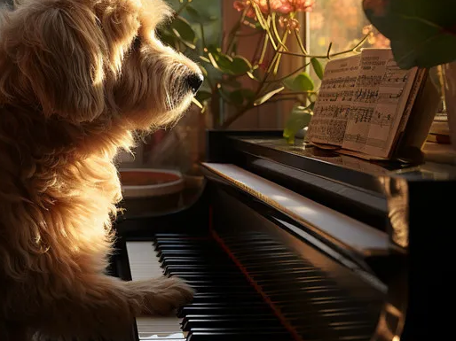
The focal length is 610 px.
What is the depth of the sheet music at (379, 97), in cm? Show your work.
Edges: (389, 49), (367, 159)
True size ≈ 19.9 cm
Size in the image = √((389 − 367)² + (159 − 49)²) = 112 px
Distance from the camera = focal length × true size / size in the image = 610 × 19.9 / 112 = 108.4 cm
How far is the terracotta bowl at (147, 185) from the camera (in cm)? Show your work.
Edges: (121, 184), (183, 180)
True size ≈ 21.5 cm
Size in the image = √((183 − 121)² + (184 − 180)²) = 62 px
Distance from the camera = focal length × true size / size in the image = 610 × 21.5 / 62 = 211.5 cm
